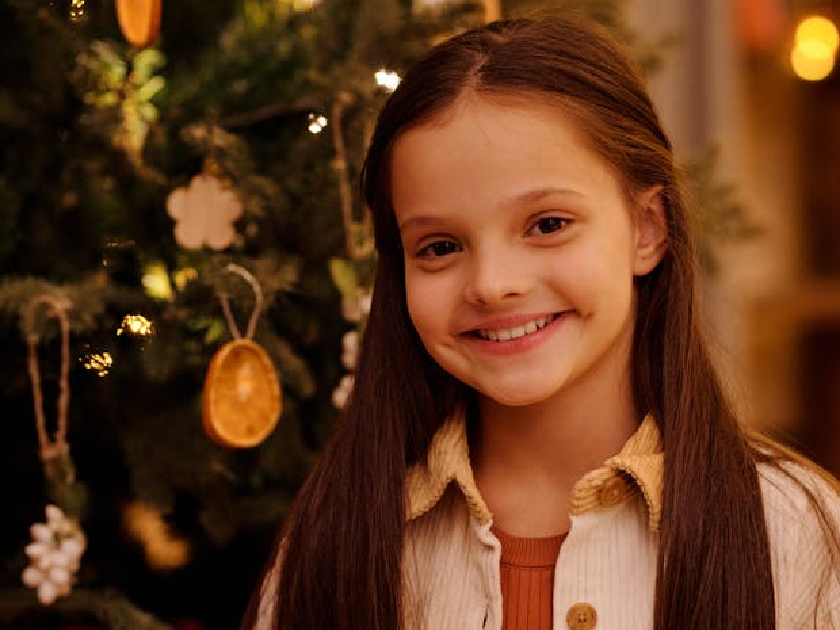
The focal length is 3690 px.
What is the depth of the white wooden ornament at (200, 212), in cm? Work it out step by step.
Edges: (204, 172), (204, 250)
True size: about 4.7 cm
Size in pixels = 250 - 172 = 78 px
Depth = focal length * true size / size in pixels = 3690 * 4.7 / 78 = 222.3 cm
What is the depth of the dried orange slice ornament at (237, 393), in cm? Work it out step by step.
Edges: (240, 337), (240, 450)
True size: about 6.8 cm
Size in pixels = 450 - 337 = 113 px
Depth = focal length * true size / size in pixels = 3690 * 6.8 / 113 = 222.1 cm
